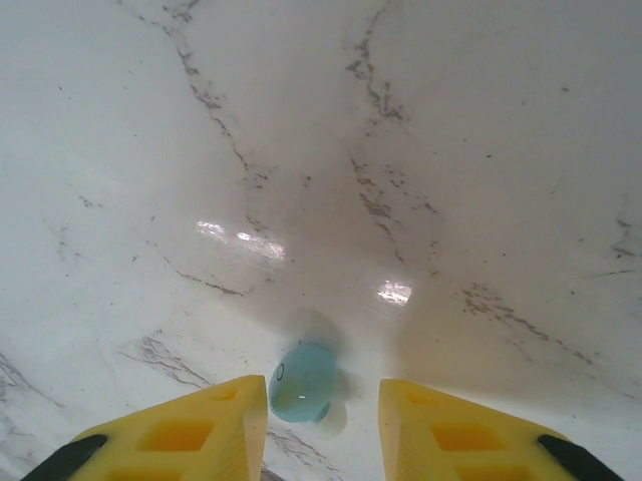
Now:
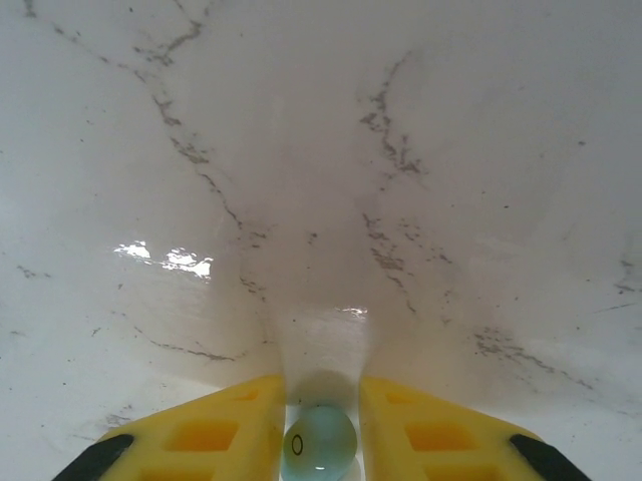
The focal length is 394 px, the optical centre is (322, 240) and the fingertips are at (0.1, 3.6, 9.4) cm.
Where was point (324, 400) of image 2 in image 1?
[316, 340]
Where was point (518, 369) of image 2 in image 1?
[509, 332]
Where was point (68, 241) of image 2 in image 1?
[115, 176]
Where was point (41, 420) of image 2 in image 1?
[96, 335]
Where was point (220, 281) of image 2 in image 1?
[230, 218]
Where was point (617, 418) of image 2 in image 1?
[623, 402]
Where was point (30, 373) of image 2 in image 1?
[88, 291]
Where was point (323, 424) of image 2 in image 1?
[310, 360]
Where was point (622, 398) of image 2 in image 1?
[627, 379]
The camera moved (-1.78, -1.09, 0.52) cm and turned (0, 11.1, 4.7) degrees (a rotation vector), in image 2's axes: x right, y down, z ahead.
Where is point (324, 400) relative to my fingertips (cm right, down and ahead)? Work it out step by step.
Match in image 1: (316, 340)
Lens distortion: small
With the camera's turn undone = (316, 340) rotated by (0, -11.1, -4.7) degrees = (247, 345)
Parallax in x = 247 - 324 = -77 px
Pixels from centre = 247 - 322 = -75 px
Depth = (focal length * move right - pixels from centre * move ahead) / parallax = (394 * (-1.78) - (-75) * 0.52) / (-77) = (-701.32 - (-39)) / (-77) = -662.32 / (-77) = 8.6 cm
Right of the camera = (x - centre x) * depth / focal length = (324 - 322) * 8.6 / 394 = 0.0 cm
Down from the camera = (y - centre y) * depth / focal length = (400 - 240) * 8.6 / 394 = 3.5 cm
Offset = (right, down, depth) - fingertips = (0.0, 3.5, 8.6) - (0.1, 3.6, 9.4) = (-0.1, -0.1, -0.8) cm
Between the fingers? yes
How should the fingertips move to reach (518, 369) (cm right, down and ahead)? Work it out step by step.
Match in image 1: (509, 332)
Lens distortion: small
With the camera's turn undone = (509, 332) rotated by (0, -11.1, -4.7) degrees = (429, 314)
Parallax in x = 429 - 518 = -89 px
Pixels from centre = 429 - 322 = 107 px
Depth = (focal length * move right - pixels from centre * move ahead) / parallax = (394 * (-1.78) - 107 * 0.52) / (-89) = (-701.32 - 55.64) / (-89) = -756.96 / (-89) = 8.5 cm
Right of the camera = (x - centre x) * depth / focal length = (518 - 322) * 8.5 / 394 = 4.2 cm
Down from the camera = (y - centre y) * depth / focal length = (369 - 240) * 8.5 / 394 = 2.8 cm
Offset = (right, down, depth) - fingertips = (4.2, 2.8, 8.5) - (0.1, 3.6, 9.4) = (4.1, -0.8, -0.9) cm
Between the fingers? maybe
